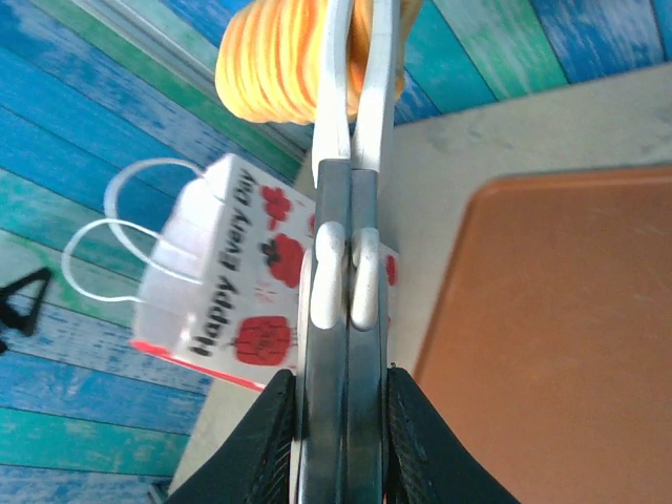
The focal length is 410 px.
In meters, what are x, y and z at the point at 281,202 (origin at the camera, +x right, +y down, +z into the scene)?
(-0.057, -0.050, 0.435)

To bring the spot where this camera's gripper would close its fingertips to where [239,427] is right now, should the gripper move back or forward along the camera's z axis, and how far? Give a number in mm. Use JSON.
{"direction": "back", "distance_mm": 28}

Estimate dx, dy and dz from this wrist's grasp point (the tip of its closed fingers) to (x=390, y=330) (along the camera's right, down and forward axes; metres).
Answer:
(0.066, 0.069, 0.423)

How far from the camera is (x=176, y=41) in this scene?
718 millimetres

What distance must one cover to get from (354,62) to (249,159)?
2.542ft

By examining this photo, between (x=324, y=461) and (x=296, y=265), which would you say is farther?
(x=296, y=265)

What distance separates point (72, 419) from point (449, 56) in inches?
31.59

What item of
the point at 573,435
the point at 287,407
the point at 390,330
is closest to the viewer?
the point at 287,407

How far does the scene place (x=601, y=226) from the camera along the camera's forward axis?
38.7 cm

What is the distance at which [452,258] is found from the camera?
0.484 metres

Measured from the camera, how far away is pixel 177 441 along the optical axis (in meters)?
0.793

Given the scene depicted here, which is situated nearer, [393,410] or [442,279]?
[393,410]

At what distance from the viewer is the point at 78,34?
649 millimetres

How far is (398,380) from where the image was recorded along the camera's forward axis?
8.3cm

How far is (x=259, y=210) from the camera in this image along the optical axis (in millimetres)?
409

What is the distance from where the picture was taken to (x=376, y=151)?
4.07 inches

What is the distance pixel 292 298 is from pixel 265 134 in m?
0.564

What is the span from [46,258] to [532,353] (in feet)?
2.265

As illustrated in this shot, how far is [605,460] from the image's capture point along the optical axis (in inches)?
12.29

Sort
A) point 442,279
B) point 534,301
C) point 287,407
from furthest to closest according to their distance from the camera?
1. point 442,279
2. point 534,301
3. point 287,407

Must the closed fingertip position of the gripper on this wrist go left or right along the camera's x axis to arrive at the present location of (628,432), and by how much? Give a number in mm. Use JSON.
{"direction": "right", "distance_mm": 221}

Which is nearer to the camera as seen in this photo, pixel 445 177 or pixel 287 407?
pixel 287 407

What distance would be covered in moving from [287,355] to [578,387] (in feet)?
0.832

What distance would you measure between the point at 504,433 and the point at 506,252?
0.599 feet

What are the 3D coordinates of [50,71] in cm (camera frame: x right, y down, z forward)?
(-44.1, -27.5, 63.0)

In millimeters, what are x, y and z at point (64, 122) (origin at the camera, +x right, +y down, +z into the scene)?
(-430, -201, 644)

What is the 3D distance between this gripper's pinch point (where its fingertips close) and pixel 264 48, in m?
0.140
